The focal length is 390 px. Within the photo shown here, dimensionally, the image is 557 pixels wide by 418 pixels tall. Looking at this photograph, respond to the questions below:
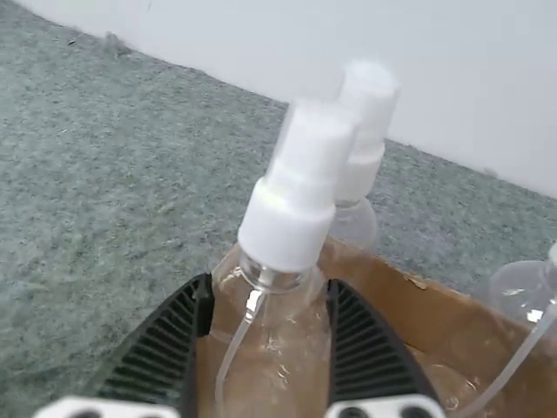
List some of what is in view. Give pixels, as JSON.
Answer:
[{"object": "capped bottle", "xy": [270, 345]}, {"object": "cardboard box", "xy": [397, 297]}]

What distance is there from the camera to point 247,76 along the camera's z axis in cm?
46.8

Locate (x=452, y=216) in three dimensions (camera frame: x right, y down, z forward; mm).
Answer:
(155, 6, 369)

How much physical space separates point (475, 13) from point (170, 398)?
1.252ft

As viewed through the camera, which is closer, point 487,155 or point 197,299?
point 197,299

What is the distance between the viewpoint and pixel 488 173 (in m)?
0.425

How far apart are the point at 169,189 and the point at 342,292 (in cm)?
24.4

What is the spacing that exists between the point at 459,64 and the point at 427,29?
0.045m

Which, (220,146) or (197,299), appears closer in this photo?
(197,299)

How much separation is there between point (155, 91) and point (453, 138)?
0.328 m

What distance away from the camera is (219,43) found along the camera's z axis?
45.7cm

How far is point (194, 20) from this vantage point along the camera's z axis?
451 mm

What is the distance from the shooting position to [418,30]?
36.8 cm

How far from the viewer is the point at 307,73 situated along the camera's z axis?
0.439m

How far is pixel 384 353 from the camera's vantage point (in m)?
0.091

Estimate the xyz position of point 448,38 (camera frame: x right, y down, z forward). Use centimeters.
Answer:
(14.9, -15.8, 36.3)

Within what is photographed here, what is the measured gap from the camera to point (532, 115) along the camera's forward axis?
0.378 meters
